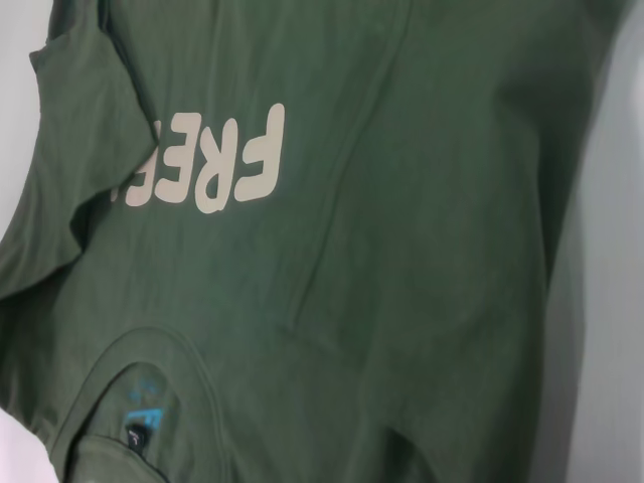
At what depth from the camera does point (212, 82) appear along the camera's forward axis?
34.1 centimetres

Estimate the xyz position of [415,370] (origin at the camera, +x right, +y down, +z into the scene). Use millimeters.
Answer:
(30, 45, 214)

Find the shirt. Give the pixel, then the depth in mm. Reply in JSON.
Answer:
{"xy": [403, 252], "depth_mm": 226}

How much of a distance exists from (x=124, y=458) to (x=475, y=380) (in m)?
0.23

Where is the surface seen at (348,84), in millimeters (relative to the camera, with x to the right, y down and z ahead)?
(9, -69, 262)

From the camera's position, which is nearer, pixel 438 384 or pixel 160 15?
pixel 438 384

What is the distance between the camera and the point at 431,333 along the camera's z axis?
0.21 m

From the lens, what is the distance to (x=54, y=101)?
48.8cm

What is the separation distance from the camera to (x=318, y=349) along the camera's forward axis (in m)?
0.25

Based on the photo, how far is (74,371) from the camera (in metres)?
0.41

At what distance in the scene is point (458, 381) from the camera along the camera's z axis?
201mm

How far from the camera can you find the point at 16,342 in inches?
18.59

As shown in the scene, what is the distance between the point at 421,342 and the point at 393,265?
0.103 feet

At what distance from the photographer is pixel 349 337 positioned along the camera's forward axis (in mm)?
240

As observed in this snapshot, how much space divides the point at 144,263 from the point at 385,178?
188 millimetres

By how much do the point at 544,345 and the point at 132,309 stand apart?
0.839 ft

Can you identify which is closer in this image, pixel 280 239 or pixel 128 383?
pixel 280 239

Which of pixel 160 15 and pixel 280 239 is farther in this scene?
pixel 160 15
